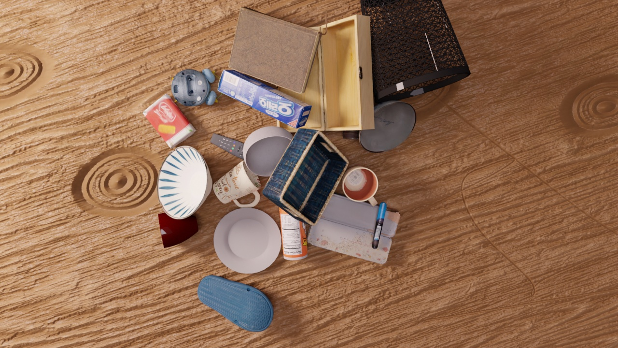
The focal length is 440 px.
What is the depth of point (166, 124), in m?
1.080
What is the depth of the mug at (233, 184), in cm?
111.4
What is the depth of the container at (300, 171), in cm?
104.0
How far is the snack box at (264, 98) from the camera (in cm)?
104.7
